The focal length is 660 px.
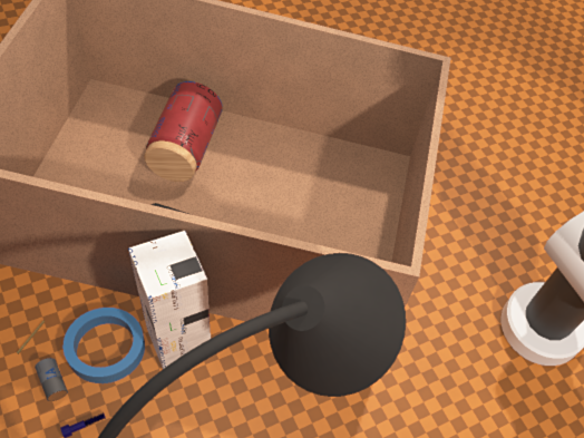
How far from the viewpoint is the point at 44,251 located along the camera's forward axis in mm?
921

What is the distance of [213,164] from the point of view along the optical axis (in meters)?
1.118

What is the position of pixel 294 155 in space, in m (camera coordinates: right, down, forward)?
(0.006, -0.109, 1.145)

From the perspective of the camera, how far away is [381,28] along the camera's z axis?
136.9 centimetres

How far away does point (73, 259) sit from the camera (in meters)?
0.920

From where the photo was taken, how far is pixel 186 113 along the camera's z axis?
3.486ft

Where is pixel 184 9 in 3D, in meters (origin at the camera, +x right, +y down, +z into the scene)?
(-0.161, -0.316, 1.037)

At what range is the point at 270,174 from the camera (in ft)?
3.661

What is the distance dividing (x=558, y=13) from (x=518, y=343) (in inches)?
34.03

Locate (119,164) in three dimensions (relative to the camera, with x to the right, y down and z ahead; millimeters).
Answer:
(-277, -87, 1102)

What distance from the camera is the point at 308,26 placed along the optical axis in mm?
1008

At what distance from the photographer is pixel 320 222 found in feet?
3.499

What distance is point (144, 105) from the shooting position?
1.182 meters
